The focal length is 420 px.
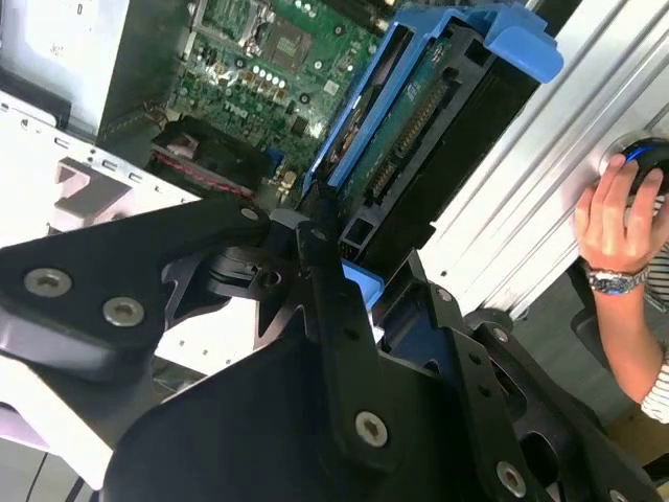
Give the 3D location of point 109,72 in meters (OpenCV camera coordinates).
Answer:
(-0.165, -0.130, 0.303)

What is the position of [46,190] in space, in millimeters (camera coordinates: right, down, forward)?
(-372, -76, 533)

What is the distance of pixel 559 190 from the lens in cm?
50.2

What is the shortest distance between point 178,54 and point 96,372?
0.431 metres

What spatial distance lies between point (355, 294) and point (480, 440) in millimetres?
38

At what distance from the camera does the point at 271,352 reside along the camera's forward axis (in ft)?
0.255

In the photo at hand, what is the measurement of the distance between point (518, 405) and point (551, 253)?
50.9 cm

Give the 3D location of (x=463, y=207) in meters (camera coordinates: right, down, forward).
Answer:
(0.164, -0.052, 0.520)

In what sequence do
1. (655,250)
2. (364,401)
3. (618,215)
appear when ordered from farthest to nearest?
(655,250) > (618,215) > (364,401)

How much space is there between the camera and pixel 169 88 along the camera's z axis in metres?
0.440

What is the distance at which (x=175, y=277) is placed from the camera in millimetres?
92

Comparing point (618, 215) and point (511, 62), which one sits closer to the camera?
point (511, 62)

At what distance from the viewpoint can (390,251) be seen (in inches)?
5.06

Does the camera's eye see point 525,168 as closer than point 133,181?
No

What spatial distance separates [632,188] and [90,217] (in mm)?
558

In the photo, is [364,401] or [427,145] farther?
[427,145]

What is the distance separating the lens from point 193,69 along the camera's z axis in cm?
43.0

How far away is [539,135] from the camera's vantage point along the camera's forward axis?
0.470 metres

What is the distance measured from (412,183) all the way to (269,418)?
0.254 feet

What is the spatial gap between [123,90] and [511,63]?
0.329 metres

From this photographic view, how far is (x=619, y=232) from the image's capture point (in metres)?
0.454

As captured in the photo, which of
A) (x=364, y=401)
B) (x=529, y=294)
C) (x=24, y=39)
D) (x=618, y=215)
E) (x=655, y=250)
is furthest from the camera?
(x=529, y=294)

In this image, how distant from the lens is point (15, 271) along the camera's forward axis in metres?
0.064
